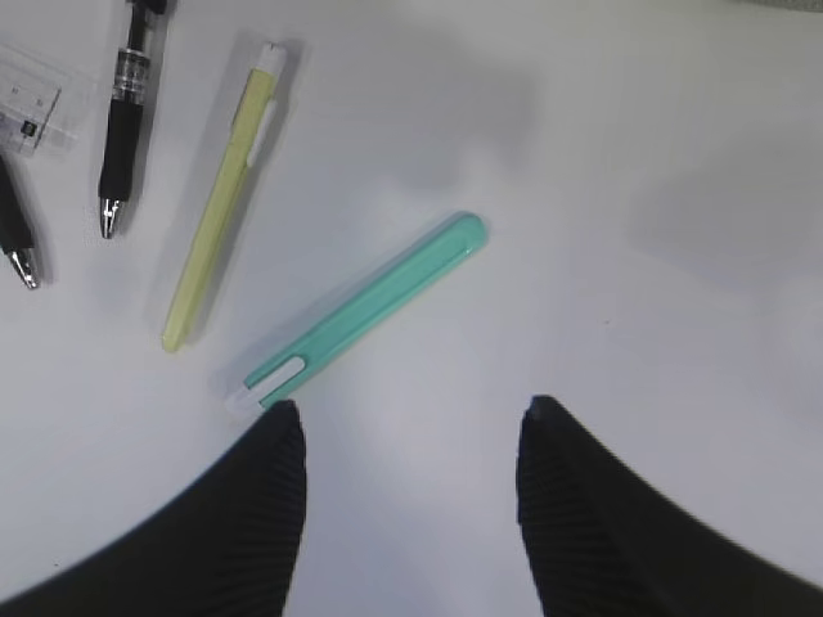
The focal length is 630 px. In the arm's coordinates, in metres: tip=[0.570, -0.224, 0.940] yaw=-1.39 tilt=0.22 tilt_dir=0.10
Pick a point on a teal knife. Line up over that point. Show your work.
Teal knife: pixel (367, 310)
Spot straight below the gripper: (395, 275)
Gap right in the picture: about -0.012 m
Gap up in the picture: about -0.014 m
Picture right, in the arm's axes = (cos(yaw), sin(yaw)) = (cos(-1.39), sin(-1.39)) = (0.180, -0.984)
Picture up, in the arm's axes = (-sin(yaw), cos(yaw)) = (0.984, 0.180)
Move = gap right * picture right + gap up * picture up = -0.012 * (0.180, -0.984) + (-0.014) * (0.984, 0.180) = (-0.016, 0.009) m
Target = tip + move = (0.570, -0.224) + (-0.016, 0.009) = (0.554, -0.215) m
Length of the move = sqrt((-0.016)^2 + 0.009^2) = 0.018 m
Already lined up (within 0.02 m)? 0.018 < 0.02, so yes
